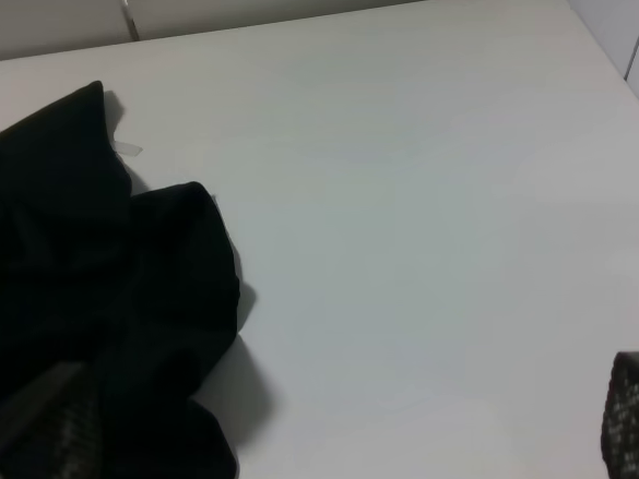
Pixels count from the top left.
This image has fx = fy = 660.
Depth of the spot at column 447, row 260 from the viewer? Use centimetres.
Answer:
46.7
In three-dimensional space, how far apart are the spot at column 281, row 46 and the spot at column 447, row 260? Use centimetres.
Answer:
30.2
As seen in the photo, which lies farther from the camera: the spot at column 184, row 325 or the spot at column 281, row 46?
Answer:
spot at column 281, row 46
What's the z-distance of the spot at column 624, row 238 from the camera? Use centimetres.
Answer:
46.8
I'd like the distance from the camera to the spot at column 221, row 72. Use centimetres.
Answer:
63.0
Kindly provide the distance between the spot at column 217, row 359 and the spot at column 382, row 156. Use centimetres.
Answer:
22.5
